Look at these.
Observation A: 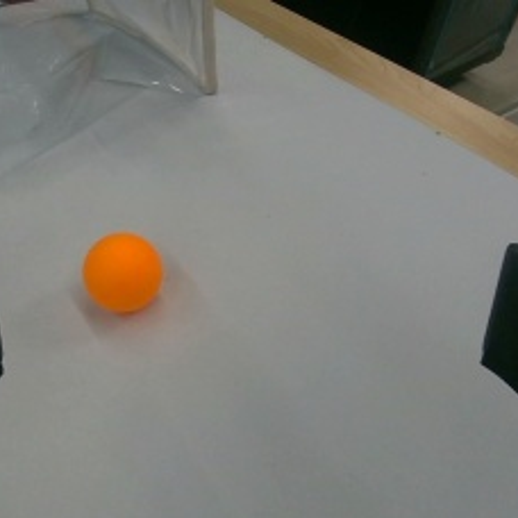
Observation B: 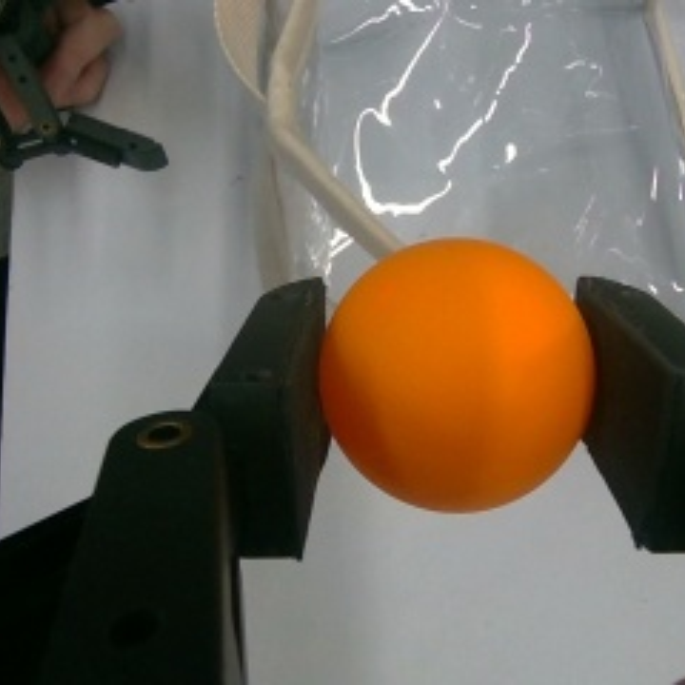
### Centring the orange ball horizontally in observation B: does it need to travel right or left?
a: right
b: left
b

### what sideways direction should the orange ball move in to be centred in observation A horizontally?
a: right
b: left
a

